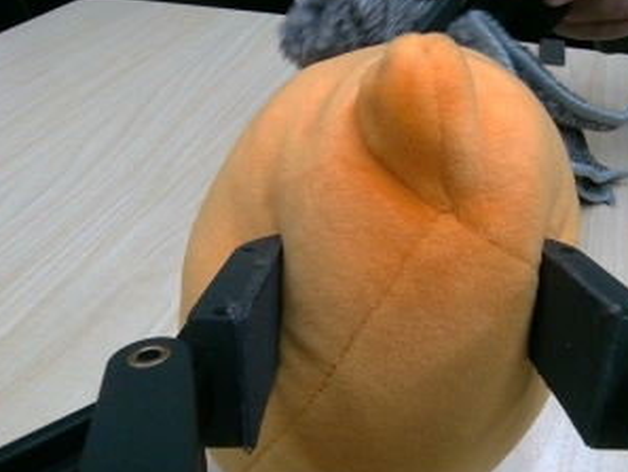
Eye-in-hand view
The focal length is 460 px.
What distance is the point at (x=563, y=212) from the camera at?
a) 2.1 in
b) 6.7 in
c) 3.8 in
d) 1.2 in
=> c)
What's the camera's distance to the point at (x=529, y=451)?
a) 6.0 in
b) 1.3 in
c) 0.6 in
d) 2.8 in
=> a)
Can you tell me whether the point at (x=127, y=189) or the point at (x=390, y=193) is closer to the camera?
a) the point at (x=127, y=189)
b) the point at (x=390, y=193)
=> b)
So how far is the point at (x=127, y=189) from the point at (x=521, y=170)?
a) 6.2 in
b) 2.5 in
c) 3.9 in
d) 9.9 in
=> d)
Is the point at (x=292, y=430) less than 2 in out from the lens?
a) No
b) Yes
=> a)
